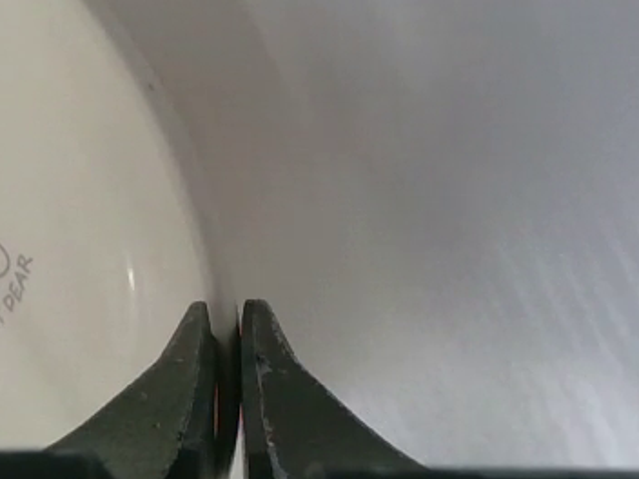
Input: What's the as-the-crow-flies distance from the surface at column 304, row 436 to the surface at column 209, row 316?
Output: Roughly 5.4 centimetres.
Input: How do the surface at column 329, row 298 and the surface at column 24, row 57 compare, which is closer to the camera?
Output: The surface at column 24, row 57.
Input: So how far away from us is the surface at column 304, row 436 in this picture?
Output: Roughly 8.1 centimetres.
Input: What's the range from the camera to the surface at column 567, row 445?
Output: Roughly 17.5 centimetres.
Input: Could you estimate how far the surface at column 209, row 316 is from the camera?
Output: Roughly 13.1 centimetres.
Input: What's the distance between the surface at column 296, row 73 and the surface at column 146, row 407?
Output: Roughly 11.3 centimetres.
